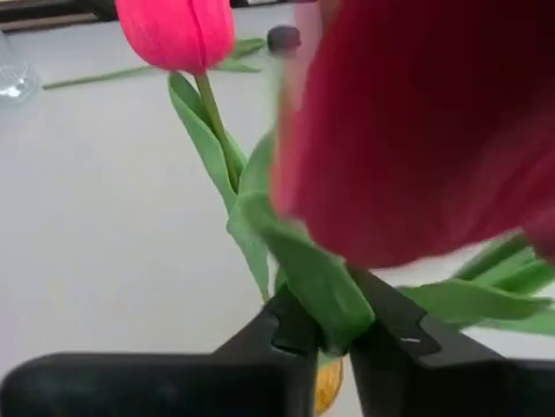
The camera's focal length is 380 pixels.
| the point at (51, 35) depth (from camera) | 50 centimetres |
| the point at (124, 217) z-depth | 40 centimetres |
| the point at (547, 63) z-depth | 5 centimetres |
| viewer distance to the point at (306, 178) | 7 centimetres |
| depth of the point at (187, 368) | 3 centimetres |
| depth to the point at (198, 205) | 41 centimetres |
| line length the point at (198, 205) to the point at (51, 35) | 32 centimetres |
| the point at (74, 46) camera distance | 49 centimetres |
